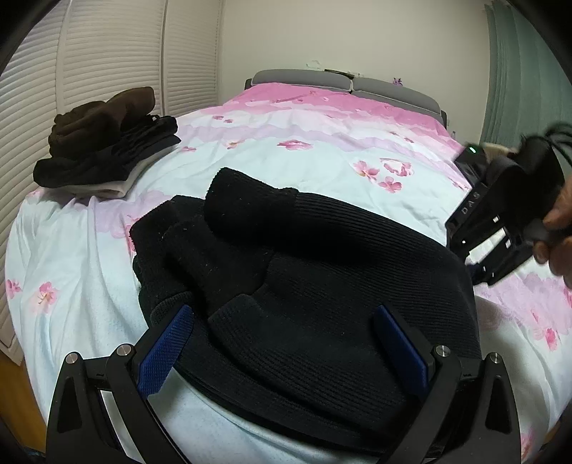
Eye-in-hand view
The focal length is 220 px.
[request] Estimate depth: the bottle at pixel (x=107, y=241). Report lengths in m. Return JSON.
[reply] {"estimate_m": null}
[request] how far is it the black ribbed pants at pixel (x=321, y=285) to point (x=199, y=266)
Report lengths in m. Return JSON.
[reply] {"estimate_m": 0.07}
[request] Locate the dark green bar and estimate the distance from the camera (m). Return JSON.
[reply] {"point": null, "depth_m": null}
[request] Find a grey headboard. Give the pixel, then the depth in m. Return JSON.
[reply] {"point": [343, 82], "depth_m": 1.52}
